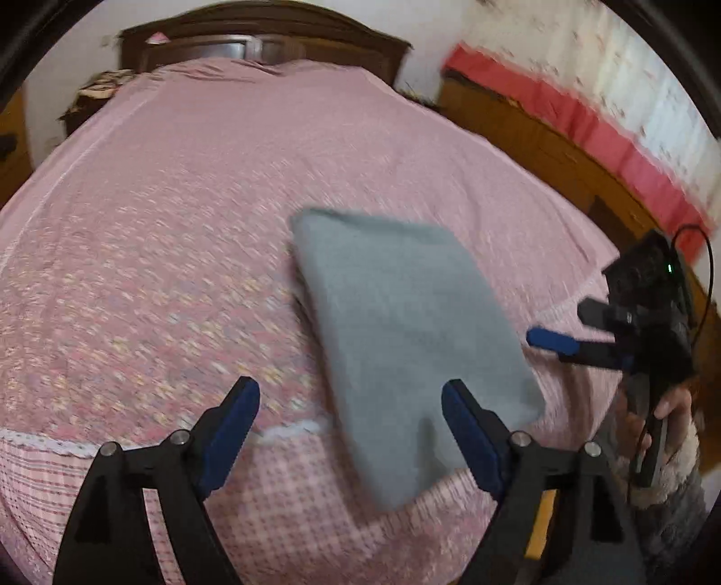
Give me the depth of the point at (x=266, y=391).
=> 6.4 in
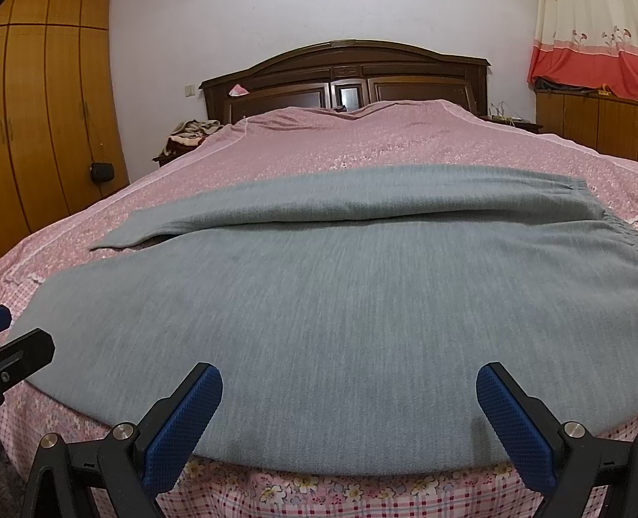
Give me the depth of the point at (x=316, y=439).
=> 4.0 in
